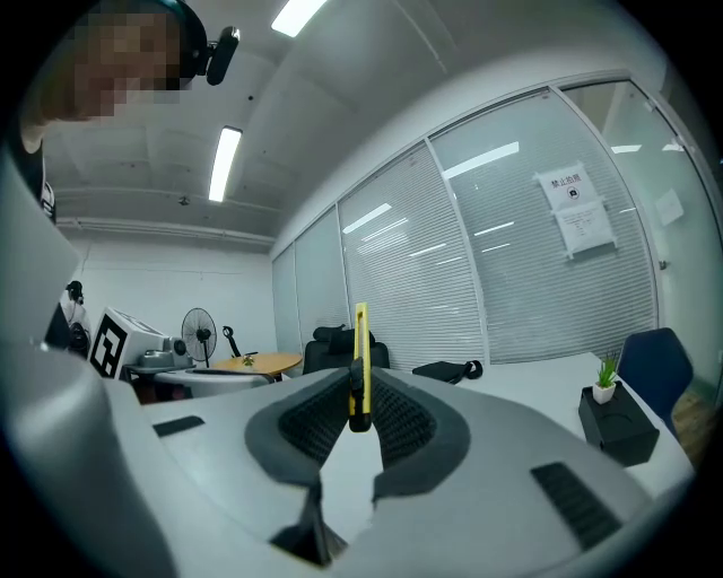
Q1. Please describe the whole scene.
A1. This is a wide, fisheye view of a white-walled office with glass partitions, blinds and bright ceiling lights. A gripper is in the foreground, with a white table, chairs, a standing fan and a round wooden table around the room. A person whose face is blurred is partly visible at the upper left.

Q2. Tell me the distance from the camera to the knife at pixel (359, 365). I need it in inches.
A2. 4.4 inches

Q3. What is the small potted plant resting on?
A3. The small potted plant is on top of a black box.

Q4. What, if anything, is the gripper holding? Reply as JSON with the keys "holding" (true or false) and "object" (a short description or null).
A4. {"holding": true, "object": "slim yellow and black tool that looks like a utility knife"}

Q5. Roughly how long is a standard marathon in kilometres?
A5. About 42 kilometres

